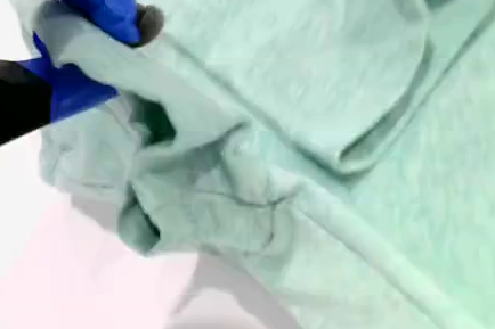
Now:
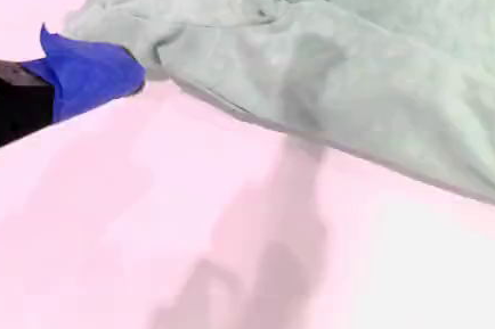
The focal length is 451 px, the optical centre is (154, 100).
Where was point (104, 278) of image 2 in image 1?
out of view
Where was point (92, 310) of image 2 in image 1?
out of view
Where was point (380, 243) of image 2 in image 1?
out of view
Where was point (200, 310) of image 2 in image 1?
out of view
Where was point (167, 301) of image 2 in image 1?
out of view
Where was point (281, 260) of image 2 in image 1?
out of view
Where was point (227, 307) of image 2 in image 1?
out of view
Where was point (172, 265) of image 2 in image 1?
out of view
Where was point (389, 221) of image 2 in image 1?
out of view
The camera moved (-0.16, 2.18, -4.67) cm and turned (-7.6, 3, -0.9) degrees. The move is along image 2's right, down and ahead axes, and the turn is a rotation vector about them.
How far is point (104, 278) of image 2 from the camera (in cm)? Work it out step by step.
Match in image 1: out of view, so can't triangulate
Estimated depth ≈ 18.4 cm
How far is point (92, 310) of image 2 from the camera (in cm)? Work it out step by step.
Match in image 1: out of view, so can't triangulate
Estimated depth ≈ 18.5 cm
